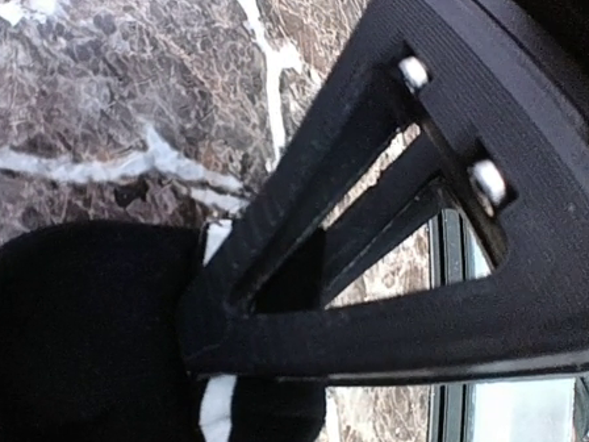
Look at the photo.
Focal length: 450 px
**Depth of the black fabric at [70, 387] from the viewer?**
68 millimeters

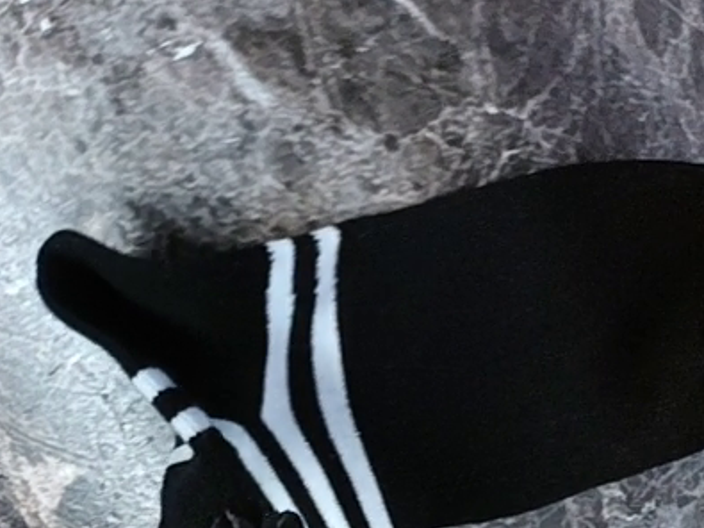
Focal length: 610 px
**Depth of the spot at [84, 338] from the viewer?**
119 millimeters

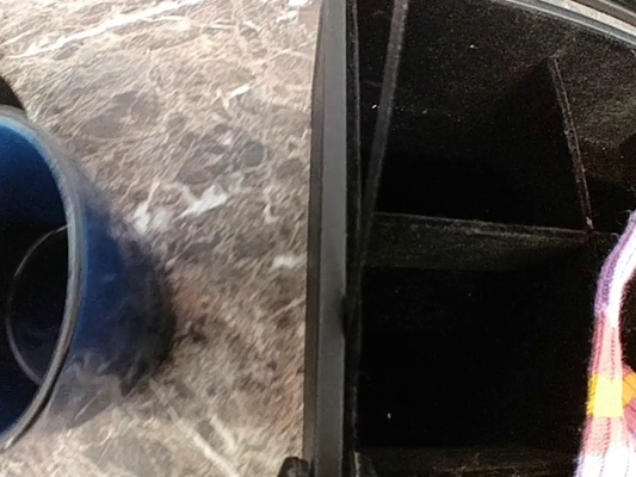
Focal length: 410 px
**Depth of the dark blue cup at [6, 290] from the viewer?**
137 millimeters

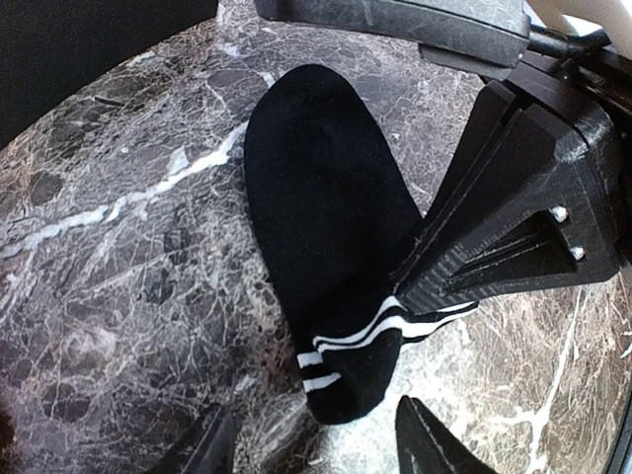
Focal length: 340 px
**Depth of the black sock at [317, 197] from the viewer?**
137 millimeters

